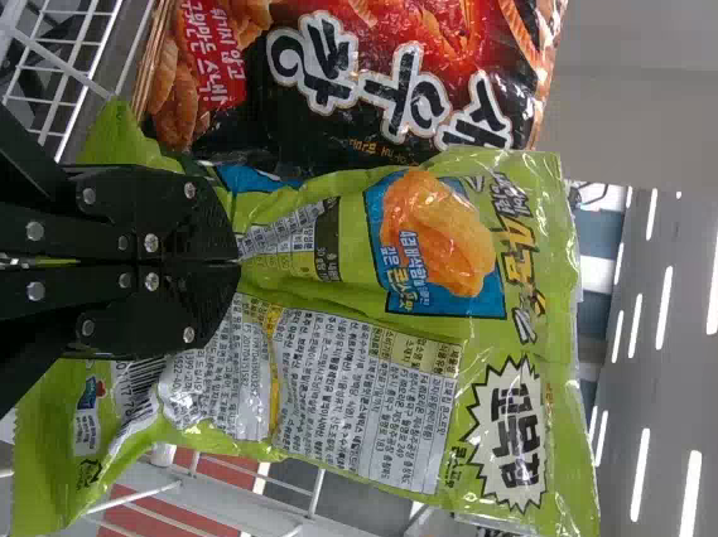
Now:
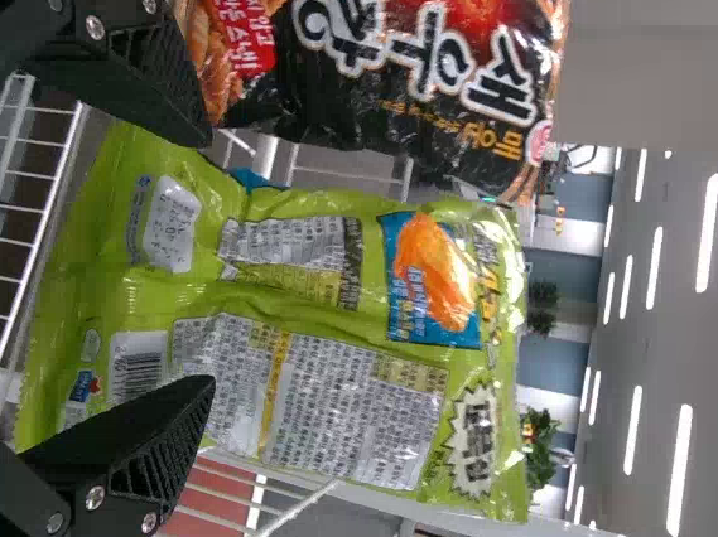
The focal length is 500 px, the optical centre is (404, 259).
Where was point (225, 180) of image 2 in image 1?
moved
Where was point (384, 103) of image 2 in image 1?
[355, 143]
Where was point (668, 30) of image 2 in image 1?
[678, 74]
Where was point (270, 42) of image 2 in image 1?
[241, 76]
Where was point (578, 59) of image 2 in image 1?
[588, 98]
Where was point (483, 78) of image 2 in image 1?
[460, 122]
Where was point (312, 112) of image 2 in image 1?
[283, 148]
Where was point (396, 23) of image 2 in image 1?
[370, 63]
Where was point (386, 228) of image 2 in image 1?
moved
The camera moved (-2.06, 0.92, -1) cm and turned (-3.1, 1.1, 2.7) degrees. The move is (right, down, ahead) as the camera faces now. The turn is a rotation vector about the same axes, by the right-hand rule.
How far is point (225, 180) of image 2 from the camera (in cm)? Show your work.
In image 1: it moved, so can't triangulate
Depth by eye ~ 22.9 cm
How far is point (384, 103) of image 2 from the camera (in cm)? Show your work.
In image 1: (355, 143)
Lens distortion: small
Corrected for the turn = (355, 143) rotated by (3.1, -1.1, -2.7) degrees = (338, 117)
Disparity in x = 338 - 384 = -46 px
Pixels from centre = 338 - 404 = -66 px
Depth = (focal length * move right - pixels from centre * move ahead) / disparity = (500 * (-2.06) - (-66) * (-1)) / (-46) = (-1030 - 66) / (-46) = -1096 / (-46) = 23.8 cm
